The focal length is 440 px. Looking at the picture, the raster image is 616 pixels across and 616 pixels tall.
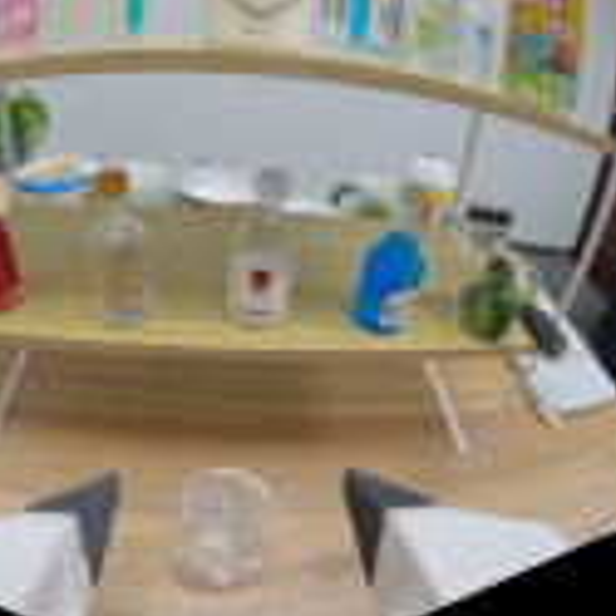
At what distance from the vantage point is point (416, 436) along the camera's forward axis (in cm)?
43.2

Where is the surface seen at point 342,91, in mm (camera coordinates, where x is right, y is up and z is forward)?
(203, 1023, 1878)

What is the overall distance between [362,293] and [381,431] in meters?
0.203

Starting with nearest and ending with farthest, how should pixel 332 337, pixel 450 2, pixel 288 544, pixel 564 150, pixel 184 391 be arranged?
pixel 450 2 → pixel 332 337 → pixel 288 544 → pixel 184 391 → pixel 564 150

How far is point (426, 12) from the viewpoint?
0.176 metres

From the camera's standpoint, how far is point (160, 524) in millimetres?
306

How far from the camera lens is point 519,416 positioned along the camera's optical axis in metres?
0.472

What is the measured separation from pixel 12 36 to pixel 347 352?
334 millimetres

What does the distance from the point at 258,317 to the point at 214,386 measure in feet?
0.637

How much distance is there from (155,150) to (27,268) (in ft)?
6.035

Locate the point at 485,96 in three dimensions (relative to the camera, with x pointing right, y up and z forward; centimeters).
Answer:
(9.5, 10.2, 18.6)

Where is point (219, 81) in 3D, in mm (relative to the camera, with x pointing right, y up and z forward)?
(-372, 1038, 1750)

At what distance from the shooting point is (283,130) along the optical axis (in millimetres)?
1957

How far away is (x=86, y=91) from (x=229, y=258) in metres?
1.870

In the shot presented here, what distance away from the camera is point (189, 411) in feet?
1.335

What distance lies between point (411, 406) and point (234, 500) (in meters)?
0.241

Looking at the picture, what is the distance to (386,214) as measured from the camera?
0.711m

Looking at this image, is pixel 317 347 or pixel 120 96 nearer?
pixel 317 347

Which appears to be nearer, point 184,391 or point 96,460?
point 96,460

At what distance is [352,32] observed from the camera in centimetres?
26.9

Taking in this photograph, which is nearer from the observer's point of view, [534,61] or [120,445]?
[534,61]

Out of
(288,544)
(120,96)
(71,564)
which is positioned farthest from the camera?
(120,96)

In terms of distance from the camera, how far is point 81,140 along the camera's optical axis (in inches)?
69.85
